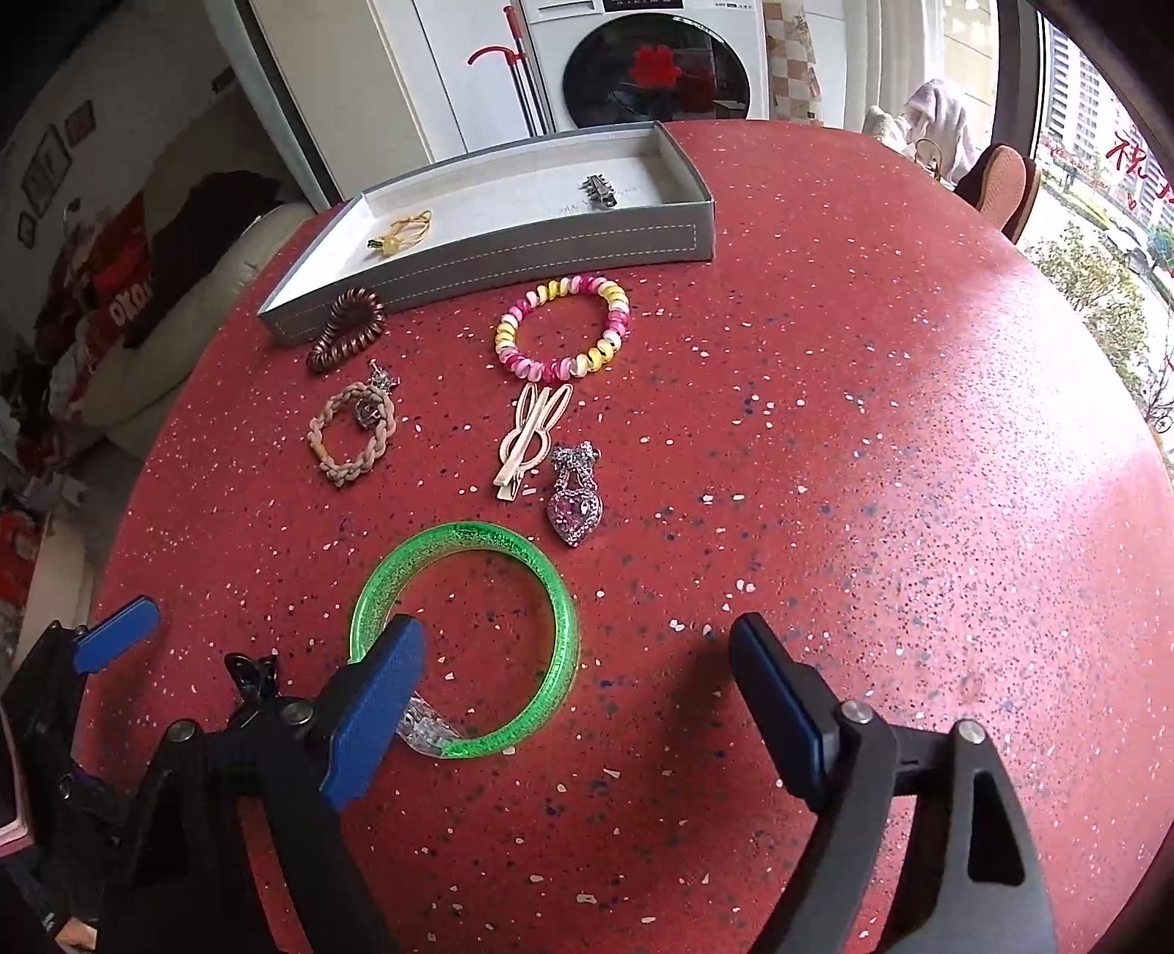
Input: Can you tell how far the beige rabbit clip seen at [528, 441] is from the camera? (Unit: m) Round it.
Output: Approximately 0.17m.
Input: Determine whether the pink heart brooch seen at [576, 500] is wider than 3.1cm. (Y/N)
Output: N.
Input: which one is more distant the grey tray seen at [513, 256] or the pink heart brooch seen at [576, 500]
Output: The grey tray.
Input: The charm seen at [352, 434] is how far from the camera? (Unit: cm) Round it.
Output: Approximately 20cm.
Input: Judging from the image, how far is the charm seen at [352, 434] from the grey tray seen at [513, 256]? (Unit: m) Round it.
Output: Approximately 0.12m.
